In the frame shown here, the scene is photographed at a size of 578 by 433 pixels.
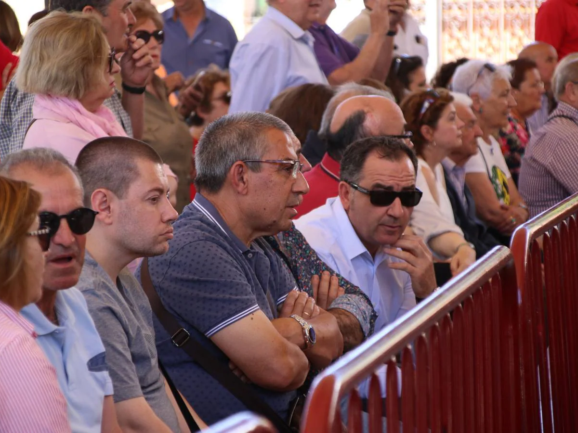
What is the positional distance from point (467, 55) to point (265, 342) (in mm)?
16946

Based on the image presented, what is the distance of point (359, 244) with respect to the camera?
7781 millimetres

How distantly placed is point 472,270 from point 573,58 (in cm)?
906

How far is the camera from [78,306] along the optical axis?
4.77 meters

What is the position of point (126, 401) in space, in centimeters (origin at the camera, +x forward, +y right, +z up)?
(493, -43, -49)

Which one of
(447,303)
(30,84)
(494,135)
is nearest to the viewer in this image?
(447,303)

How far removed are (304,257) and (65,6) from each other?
1800 millimetres

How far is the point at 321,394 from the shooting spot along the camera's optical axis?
3.47 metres

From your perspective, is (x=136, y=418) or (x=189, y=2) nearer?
(x=136, y=418)

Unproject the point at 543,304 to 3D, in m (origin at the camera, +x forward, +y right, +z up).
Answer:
(6.87, 0.94, -0.33)

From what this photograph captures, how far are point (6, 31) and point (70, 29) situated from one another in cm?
319

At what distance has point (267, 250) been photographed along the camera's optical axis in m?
6.78

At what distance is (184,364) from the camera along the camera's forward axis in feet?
19.2

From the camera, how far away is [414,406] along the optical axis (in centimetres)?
440

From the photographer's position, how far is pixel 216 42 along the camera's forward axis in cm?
1413

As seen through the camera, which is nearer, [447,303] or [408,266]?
[447,303]

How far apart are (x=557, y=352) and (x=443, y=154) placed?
3822 mm

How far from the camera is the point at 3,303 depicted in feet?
13.6

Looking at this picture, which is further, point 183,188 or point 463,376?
point 183,188

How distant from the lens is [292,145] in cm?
659

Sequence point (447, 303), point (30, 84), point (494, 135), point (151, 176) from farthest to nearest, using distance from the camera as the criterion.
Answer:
1. point (494, 135)
2. point (30, 84)
3. point (151, 176)
4. point (447, 303)

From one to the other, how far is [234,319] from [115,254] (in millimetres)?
479

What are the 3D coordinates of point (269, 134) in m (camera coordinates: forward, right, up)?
(6.47, -0.07, 0.29)
